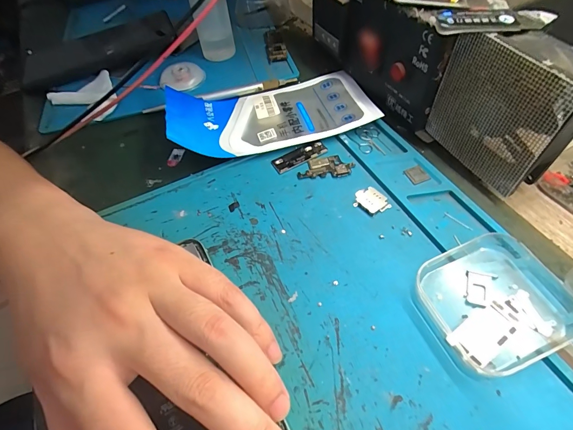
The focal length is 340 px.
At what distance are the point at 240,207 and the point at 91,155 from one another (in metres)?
0.15

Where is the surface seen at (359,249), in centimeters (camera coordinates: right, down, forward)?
(4.6, 2.2, 21.3)

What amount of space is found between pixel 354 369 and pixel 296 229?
0.09 metres

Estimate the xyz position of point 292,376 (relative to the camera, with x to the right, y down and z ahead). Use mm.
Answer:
(3, 83, 173)

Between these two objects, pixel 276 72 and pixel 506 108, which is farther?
pixel 276 72

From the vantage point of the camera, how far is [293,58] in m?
0.34

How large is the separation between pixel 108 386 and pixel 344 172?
0.19 m

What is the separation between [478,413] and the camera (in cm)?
15.7

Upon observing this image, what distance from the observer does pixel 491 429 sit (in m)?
0.15

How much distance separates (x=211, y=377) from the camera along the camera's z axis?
0.14 m

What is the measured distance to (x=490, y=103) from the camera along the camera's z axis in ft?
0.67

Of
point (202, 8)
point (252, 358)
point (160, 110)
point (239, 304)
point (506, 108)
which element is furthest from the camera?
point (160, 110)

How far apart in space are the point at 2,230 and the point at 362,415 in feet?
0.67

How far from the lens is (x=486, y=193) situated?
23.4 centimetres

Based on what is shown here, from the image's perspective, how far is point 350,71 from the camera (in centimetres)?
30.6

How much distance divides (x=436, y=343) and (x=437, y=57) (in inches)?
6.75

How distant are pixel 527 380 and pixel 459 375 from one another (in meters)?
0.03

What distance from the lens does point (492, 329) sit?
174mm

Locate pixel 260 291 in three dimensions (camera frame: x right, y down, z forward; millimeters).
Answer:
(-16, 46, 201)

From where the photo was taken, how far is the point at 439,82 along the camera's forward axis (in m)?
0.23

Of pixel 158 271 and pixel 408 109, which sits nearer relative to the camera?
pixel 158 271

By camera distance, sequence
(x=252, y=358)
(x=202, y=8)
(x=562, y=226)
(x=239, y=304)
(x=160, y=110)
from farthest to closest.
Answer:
(x=160, y=110)
(x=202, y=8)
(x=562, y=226)
(x=239, y=304)
(x=252, y=358)

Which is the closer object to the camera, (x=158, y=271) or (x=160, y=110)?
(x=158, y=271)
